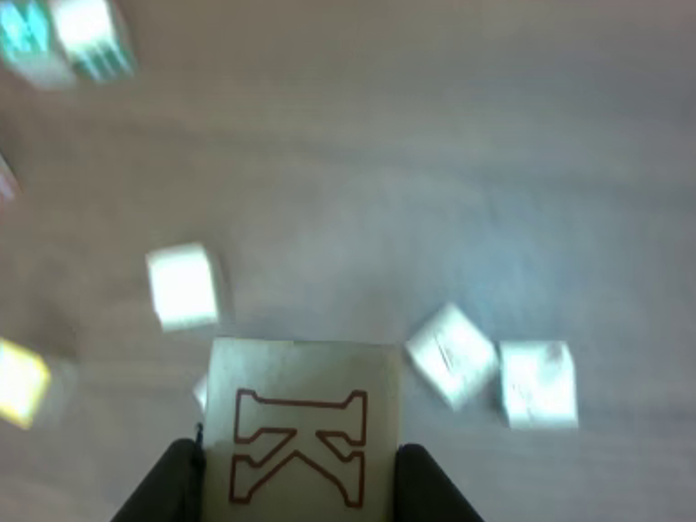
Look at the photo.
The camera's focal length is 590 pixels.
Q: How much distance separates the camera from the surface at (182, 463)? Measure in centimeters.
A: About 8.2 centimeters from the camera.
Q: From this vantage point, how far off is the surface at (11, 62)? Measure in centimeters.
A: Roughly 31.4 centimeters.
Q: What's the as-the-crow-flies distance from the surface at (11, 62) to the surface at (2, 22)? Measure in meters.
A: Approximately 0.021 meters.
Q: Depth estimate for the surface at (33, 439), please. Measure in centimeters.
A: I'd say 30.7 centimeters.
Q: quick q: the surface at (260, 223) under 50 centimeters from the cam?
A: Yes
